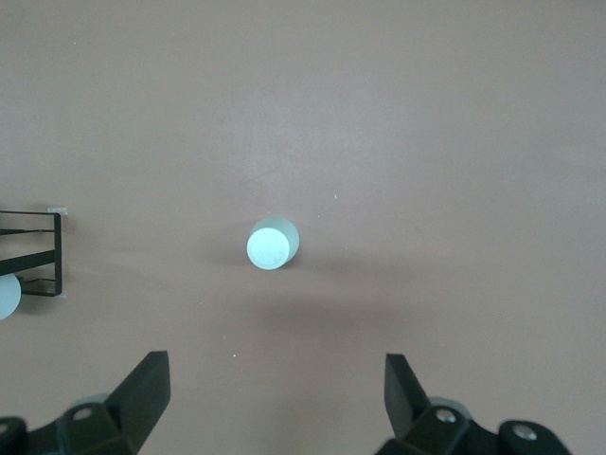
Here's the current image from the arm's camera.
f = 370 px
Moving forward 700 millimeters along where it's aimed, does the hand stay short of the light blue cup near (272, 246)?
Nope

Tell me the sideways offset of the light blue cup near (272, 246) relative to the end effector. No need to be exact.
1 inch left

